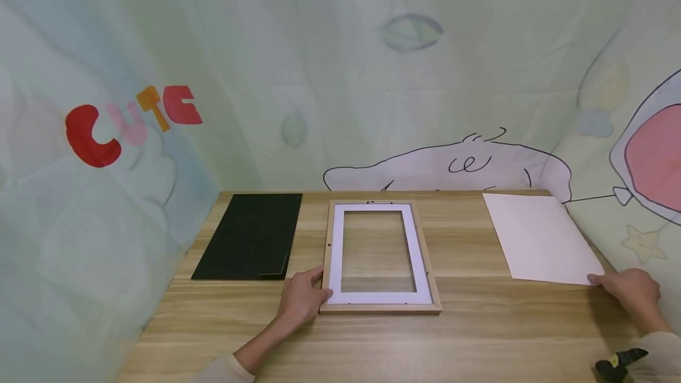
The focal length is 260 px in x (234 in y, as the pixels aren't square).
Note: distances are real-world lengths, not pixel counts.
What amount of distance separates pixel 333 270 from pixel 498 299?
1.155 feet

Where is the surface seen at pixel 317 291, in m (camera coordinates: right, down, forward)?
(-0.062, 0.206, 0.483)

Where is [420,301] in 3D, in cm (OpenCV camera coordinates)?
(13.8, 24.3, 51.8)

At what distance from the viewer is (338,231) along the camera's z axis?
0.649m

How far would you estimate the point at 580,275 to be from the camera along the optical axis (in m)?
0.578

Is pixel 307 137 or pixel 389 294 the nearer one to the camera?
pixel 389 294

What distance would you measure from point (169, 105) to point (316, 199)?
0.418 metres

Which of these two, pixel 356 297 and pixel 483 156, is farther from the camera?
pixel 483 156

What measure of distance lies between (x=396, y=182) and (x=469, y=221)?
0.746 feet

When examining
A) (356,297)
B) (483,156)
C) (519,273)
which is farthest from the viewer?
(483,156)

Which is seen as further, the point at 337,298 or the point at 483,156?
the point at 483,156

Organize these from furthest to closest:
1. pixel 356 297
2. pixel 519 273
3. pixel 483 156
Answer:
pixel 483 156, pixel 519 273, pixel 356 297

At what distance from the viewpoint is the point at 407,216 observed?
27.00 inches

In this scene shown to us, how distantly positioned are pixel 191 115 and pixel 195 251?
0.351 m

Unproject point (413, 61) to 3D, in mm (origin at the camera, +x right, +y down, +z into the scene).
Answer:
(126, -292, 527)

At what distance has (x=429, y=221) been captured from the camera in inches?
26.66

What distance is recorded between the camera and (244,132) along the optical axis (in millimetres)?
634

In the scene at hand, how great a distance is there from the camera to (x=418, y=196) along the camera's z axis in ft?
2.462

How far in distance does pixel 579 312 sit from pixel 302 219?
25.28 inches

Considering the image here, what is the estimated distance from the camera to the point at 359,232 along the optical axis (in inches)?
25.83

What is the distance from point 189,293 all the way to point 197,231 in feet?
0.579

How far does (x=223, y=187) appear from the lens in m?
0.756

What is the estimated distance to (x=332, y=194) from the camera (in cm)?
75.7
